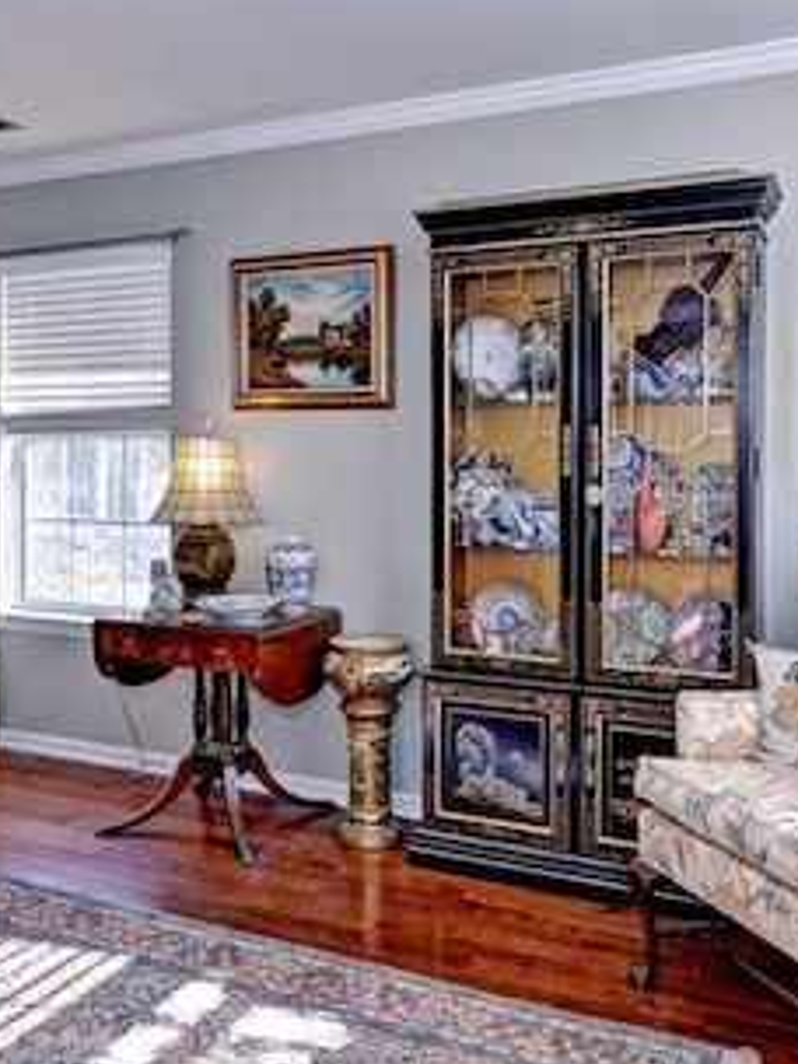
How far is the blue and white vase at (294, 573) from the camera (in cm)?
392.0
